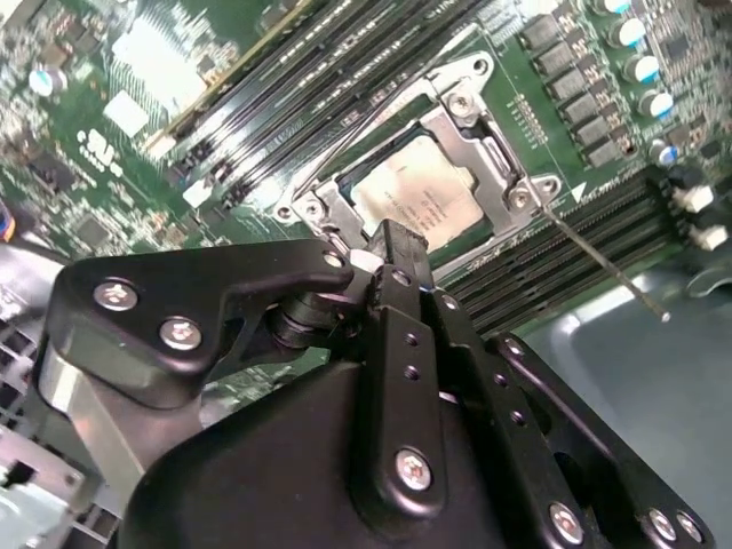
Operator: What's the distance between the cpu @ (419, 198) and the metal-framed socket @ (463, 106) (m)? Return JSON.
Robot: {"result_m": 0.038}
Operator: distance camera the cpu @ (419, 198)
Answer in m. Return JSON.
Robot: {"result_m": 0.181}
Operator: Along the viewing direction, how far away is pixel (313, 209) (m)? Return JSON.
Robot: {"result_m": 0.187}
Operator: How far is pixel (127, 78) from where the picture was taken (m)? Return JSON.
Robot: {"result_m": 0.167}
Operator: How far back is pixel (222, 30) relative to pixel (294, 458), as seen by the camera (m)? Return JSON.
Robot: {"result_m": 0.092}
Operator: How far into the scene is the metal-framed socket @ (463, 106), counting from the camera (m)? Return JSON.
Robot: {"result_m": 0.165}
